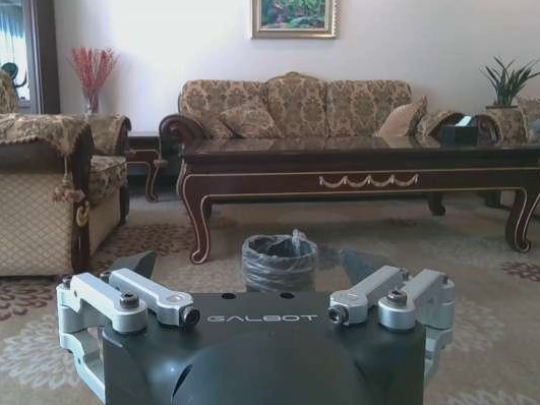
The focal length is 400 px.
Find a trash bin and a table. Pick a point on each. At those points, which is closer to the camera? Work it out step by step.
Trash bin: pixel (280, 262), depth ≈ 112.8 cm
Table: pixel (360, 180), depth ≈ 179.0 cm
Comparison: 112.8 < 179.0
Answer: trash bin
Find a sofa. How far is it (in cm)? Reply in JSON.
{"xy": [298, 110], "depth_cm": 349.1}
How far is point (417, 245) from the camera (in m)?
1.993
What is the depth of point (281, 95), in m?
3.501
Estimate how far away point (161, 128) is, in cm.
281.3
